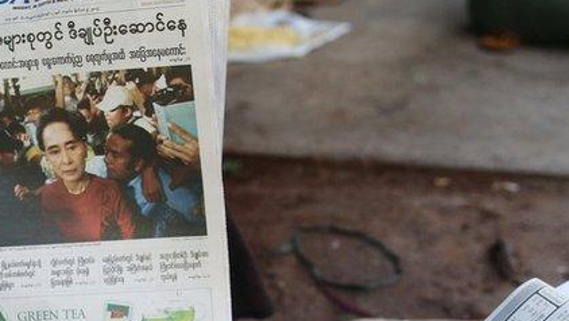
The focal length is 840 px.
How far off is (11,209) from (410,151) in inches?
69.1

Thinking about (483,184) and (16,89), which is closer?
(16,89)

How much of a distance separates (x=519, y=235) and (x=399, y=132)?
2.12 ft

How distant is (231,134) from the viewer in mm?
2855

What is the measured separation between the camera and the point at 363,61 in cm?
344

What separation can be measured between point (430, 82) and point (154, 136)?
2253mm

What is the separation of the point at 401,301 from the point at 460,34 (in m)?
1.94

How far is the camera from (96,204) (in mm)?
1084

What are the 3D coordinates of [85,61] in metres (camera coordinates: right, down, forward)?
(-0.26, -0.13, 1.07)

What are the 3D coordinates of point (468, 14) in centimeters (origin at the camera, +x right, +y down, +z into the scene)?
(78, -63, 388)

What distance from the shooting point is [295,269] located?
2157 millimetres

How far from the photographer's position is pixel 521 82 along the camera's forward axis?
3167mm

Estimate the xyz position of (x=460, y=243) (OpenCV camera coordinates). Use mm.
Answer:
(442, 215, 2243)

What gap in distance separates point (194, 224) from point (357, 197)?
4.73 feet

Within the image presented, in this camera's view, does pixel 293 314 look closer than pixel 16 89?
No

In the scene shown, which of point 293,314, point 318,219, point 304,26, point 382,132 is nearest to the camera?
point 293,314

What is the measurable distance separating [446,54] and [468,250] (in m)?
1.44

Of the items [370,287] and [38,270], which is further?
[370,287]

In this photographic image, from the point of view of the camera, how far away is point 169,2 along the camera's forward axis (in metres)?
1.06

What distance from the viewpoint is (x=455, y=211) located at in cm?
239

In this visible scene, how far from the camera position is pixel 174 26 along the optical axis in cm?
106

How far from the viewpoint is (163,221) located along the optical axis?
1074 mm

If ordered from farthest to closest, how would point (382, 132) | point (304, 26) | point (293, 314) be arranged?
point (304, 26) → point (382, 132) → point (293, 314)
